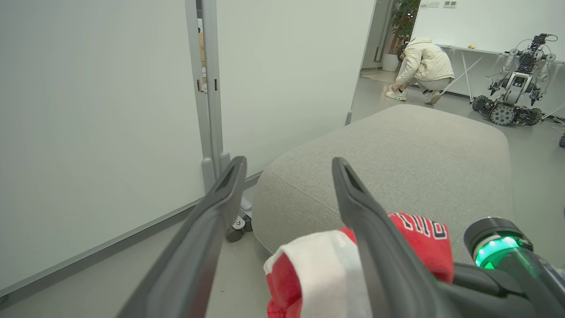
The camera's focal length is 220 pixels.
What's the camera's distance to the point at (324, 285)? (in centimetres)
9.5 cm
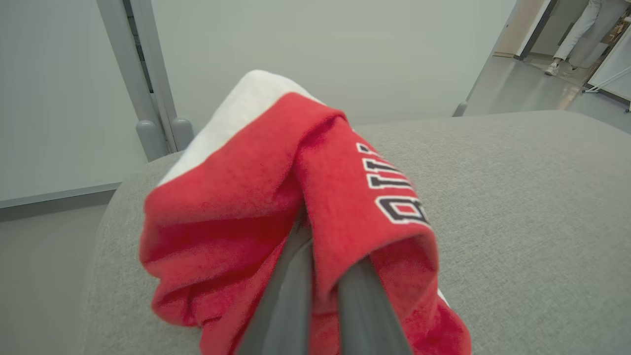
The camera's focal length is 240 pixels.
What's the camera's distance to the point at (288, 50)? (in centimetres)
55.0 cm
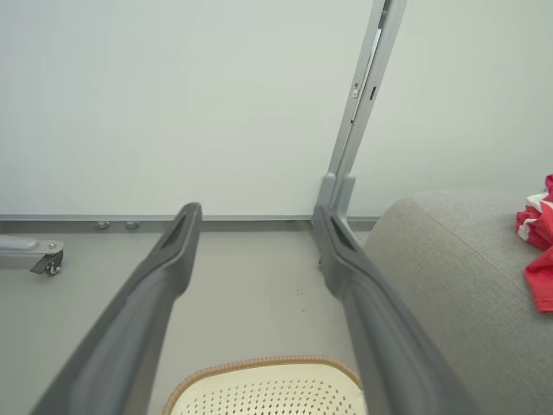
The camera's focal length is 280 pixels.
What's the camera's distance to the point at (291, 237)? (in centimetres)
94.8 cm
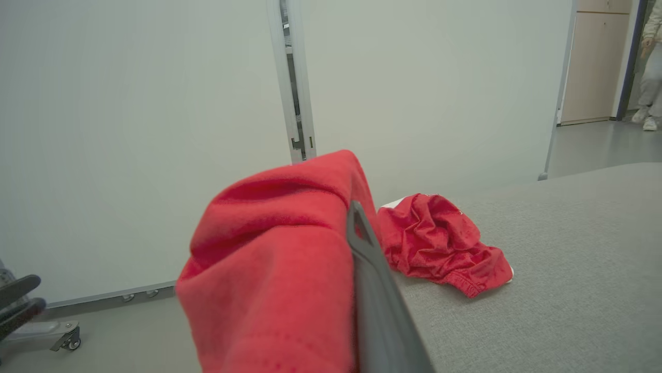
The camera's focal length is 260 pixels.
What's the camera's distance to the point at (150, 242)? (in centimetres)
80.6 cm
